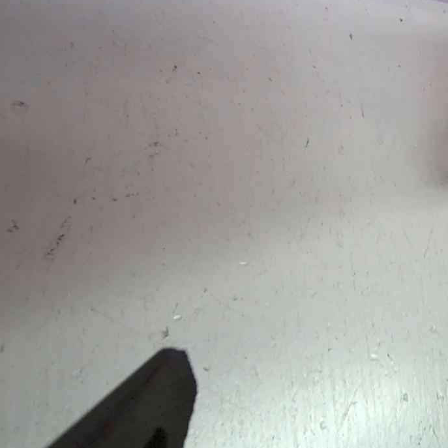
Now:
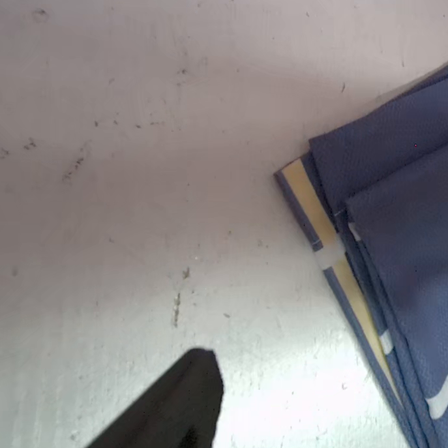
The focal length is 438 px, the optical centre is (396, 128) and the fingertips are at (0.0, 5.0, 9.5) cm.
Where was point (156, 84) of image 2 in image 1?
[129, 158]
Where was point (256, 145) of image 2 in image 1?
[227, 204]
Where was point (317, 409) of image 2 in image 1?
out of view
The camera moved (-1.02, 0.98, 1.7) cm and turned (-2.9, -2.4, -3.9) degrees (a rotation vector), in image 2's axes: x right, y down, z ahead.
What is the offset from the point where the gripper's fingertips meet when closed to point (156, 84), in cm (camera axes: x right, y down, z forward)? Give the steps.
Match in image 1: (129, 158)
Lens distortion: small, but non-square pixels can throw off triangulation
Estimated depth ≈ 15.0 cm
Right of the camera = (x - centre x) × depth / focal length = (156 - 396) × 15.0 / 438 = -8.2 cm
Down from the camera = (y - centre y) × depth / focal length = (84 - 128) × 15.0 / 438 = -1.5 cm
Offset = (right, down, depth) - fingertips = (-8.2, -1.5, 15.0) - (0.0, 5.0, 9.5) = (-8.2, -6.5, 5.5) cm
If I closed now, would that point be between the fingertips? no
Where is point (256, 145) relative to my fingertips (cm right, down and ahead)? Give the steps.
Match in image 1: (227, 204)
Lens distortion: small, but non-square pixels can throw off triangulation
Estimated depth ≈ 16.7 cm
Right of the camera = (x - centre x) × depth / focal length = (256 - 396) × 16.7 / 438 = -5.3 cm
Down from the camera = (y - centre y) × depth / focal length = (145 - 128) × 16.7 / 438 = 0.6 cm
Offset = (right, down, depth) - fingertips = (-5.3, 0.6, 16.7) - (0.0, 5.0, 9.5) = (-5.3, -4.4, 7.2) cm
If I closed now, would that point be between the fingertips? no
